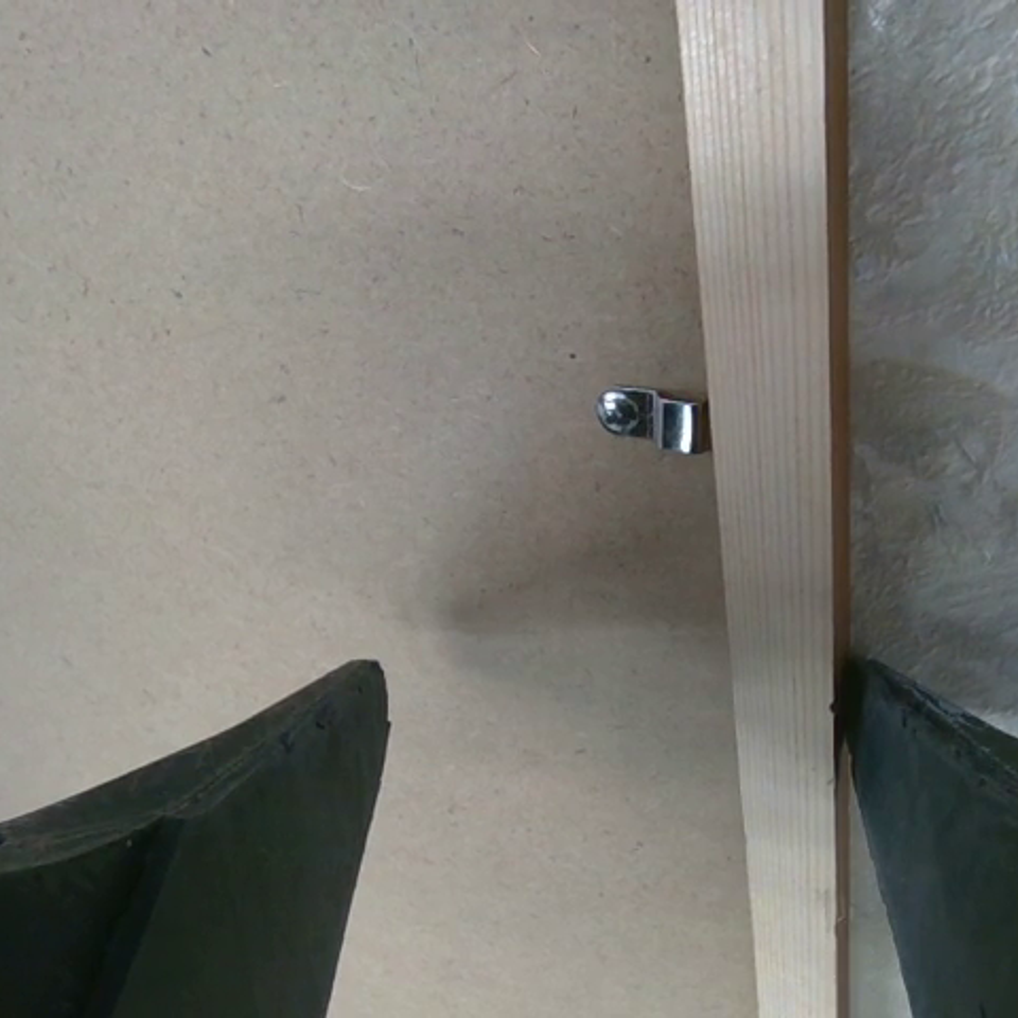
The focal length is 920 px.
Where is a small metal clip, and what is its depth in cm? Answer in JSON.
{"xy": [637, 412], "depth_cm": 13.3}
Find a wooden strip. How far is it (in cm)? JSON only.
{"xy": [762, 47], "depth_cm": 10.1}
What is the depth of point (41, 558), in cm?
19.0
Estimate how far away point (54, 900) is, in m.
0.061
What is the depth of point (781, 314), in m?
0.118
